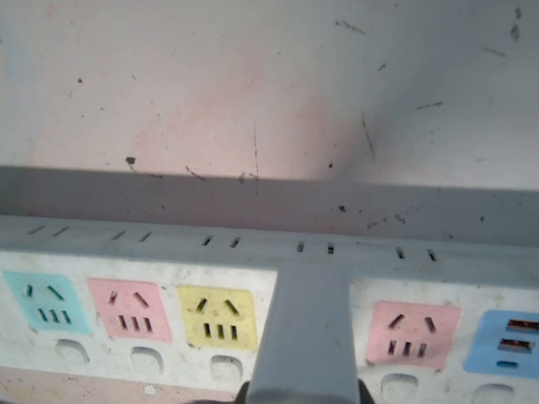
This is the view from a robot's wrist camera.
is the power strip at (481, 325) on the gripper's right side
Yes.
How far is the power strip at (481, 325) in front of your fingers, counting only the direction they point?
0.014 metres.
